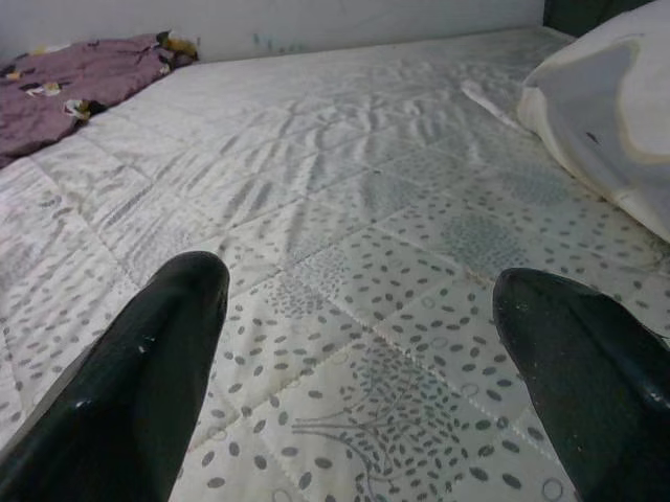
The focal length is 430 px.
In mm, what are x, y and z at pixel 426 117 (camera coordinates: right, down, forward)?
(140, -207, 667)

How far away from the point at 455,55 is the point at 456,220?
2.546 feet

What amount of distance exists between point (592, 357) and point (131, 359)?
0.07m

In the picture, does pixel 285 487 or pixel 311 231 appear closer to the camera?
pixel 285 487

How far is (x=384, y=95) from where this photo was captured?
2.619ft

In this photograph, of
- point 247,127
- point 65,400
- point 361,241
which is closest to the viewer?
point 65,400

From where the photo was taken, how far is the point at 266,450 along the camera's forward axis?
0.730 ft

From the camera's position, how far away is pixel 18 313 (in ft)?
1.14

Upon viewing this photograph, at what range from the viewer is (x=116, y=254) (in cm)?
41.1

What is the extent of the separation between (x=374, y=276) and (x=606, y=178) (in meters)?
0.23

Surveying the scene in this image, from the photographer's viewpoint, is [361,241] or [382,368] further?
[361,241]

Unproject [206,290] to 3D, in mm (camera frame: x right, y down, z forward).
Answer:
(-27, 8, 88)

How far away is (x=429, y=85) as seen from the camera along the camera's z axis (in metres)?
0.83

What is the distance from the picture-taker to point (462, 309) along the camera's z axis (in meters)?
0.30

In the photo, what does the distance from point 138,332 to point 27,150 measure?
0.86m

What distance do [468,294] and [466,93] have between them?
0.56 metres

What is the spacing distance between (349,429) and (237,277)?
0.17m

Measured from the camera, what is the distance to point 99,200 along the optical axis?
0.53 metres

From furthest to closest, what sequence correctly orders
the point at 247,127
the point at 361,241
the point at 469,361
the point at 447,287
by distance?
the point at 247,127
the point at 361,241
the point at 447,287
the point at 469,361

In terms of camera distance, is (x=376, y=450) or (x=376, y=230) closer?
(x=376, y=450)

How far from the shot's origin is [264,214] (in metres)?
0.44

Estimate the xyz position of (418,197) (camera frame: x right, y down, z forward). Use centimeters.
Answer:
(8.5, -5.5, 44.6)

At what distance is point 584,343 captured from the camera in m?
0.07
